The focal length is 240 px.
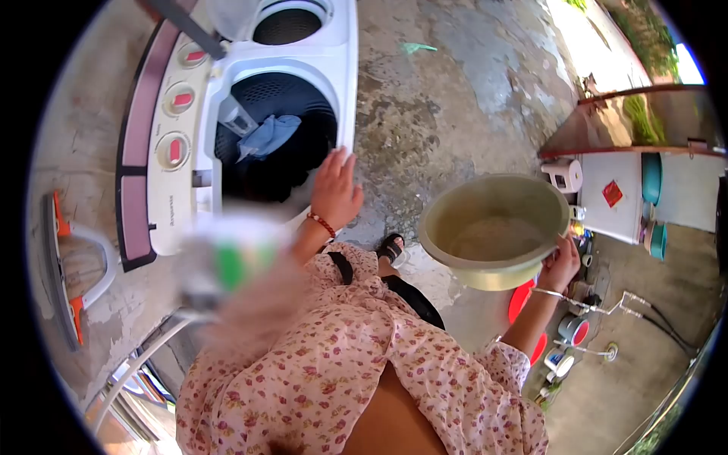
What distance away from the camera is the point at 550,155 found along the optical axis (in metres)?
1.63

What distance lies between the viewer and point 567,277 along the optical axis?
0.987 ft

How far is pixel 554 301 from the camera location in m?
0.30

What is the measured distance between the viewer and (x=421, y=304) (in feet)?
1.67

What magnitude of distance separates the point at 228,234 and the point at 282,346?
300mm

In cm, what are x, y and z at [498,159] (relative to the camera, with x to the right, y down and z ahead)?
(88.3, -51.2, 154.9)

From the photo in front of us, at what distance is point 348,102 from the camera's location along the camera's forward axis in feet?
1.47

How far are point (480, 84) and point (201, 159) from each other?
183.0 cm

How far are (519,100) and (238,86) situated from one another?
6.655 ft

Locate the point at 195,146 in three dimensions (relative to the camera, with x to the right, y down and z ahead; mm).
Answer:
(-386, -169, 354)

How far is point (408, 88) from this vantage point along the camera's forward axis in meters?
1.31

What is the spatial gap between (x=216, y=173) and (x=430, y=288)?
1463 mm

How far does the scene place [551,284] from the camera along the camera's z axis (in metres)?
0.31

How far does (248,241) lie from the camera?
1.232 feet

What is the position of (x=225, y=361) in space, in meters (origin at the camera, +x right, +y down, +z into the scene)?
(-0.171, 0.148, 0.185)

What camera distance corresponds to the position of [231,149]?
2.249 ft

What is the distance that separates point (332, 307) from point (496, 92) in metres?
1.93

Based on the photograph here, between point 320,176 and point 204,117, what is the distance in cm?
31.4
